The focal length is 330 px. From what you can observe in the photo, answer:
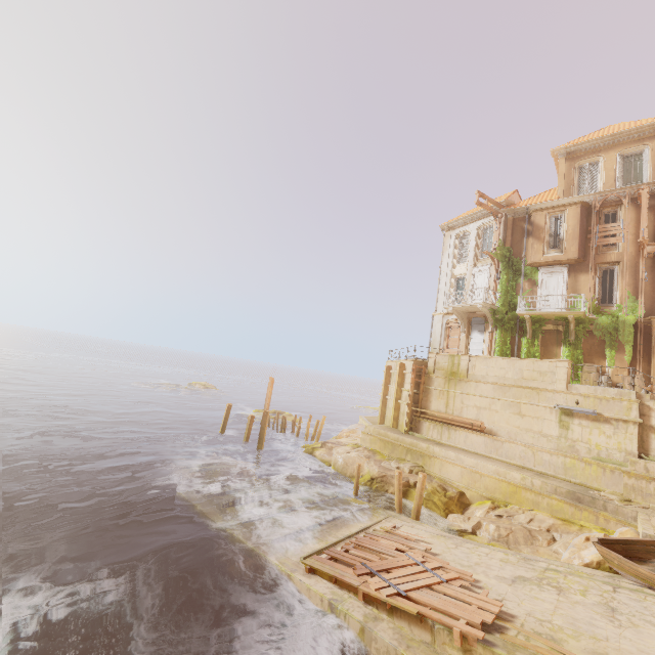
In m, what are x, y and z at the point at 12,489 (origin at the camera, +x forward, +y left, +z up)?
(14.41, 13.85, -7.14)

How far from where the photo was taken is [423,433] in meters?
21.6

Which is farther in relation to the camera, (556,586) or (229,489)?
(229,489)

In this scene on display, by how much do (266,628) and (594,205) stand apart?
92.3ft

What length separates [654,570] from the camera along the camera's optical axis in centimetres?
952

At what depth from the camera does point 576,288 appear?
2153cm

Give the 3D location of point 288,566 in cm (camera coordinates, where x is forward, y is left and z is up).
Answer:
(1012, 122, -739)

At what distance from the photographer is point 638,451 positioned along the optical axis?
14.0m

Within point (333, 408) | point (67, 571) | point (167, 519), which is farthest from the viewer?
point (333, 408)

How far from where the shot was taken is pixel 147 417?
32531mm

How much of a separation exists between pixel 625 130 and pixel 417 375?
67.2 ft

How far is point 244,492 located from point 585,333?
72.5 feet

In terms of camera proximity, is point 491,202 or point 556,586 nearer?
point 556,586

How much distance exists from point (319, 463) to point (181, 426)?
51.6 ft

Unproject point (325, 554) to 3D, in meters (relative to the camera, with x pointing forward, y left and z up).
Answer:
(10.80, 0.05, -7.47)

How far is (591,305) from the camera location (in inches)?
811

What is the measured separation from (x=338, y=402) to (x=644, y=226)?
2607 inches

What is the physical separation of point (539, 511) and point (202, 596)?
13480mm

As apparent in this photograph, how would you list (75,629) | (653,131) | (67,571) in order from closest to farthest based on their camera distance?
1. (75,629)
2. (67,571)
3. (653,131)

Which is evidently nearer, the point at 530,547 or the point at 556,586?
the point at 556,586

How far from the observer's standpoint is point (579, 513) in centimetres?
1330

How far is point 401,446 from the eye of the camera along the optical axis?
20484 mm

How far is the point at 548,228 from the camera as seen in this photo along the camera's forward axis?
23.0 m
